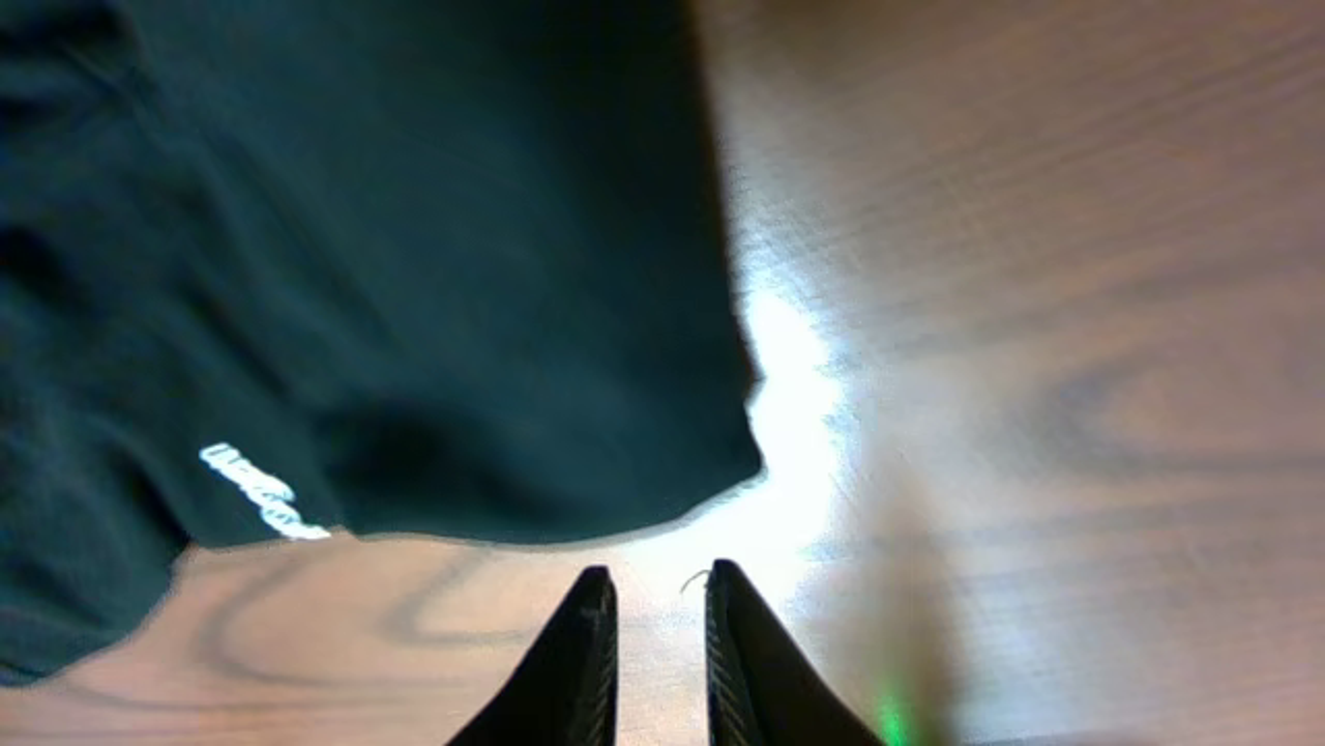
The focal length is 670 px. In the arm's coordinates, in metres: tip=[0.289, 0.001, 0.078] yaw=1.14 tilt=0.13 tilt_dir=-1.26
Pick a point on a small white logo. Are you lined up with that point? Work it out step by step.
Small white logo: at (270, 494)
Spot straight below the gripper: (690, 347)
Offset right in the image ≈ -0.121 m
Offset up in the image ≈ -0.050 m
Image right, in the arm's axes = (cos(yaw), sin(yaw)) = (cos(1.14), sin(1.14)) = (0.418, 0.909)
Image up, in the arm's axes = (-sin(yaw), cos(yaw)) = (-0.909, 0.418)
Move = offset right · image right + offset up · image up = -0.121 · (0.418, 0.909) + (-0.050) · (-0.909, 0.418) = (-0.005, -0.131) m
Target = tip + move = (0.289, 0.001) + (-0.005, -0.131) = (0.284, -0.130) m
Length of the move = √((-0.005)² + (-0.131)²) = 0.131 m
Lined up (within 0.02 m)? 0.131 ≥ 0.02, so no
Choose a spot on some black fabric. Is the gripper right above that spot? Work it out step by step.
Black fabric: at (365, 293)
Spot straight below the gripper: (690, 347)
Offset right in the image ≈ -0.074 m
Offset up in the image ≈ 0.017 m
Image right, in the arm's axes = (cos(yaw), sin(yaw)) = (cos(1.14), sin(1.14)) = (0.418, 0.909)
Image up, in the arm's axes = (-sin(yaw), cos(yaw)) = (-0.909, 0.418)
Move = offset right · image right + offset up · image up = -0.074 · (0.418, 0.909) + 0.017 · (-0.909, 0.418) = (-0.046, -0.060) m
Target = tip + move = (0.289, 0.001) + (-0.046, -0.060) = (0.243, -0.059) m
Length of the move = √((-0.046)² + (-0.060)²) = 0.076 m
Lined up (within 0.02 m)? 0.076 ≥ 0.02, so no
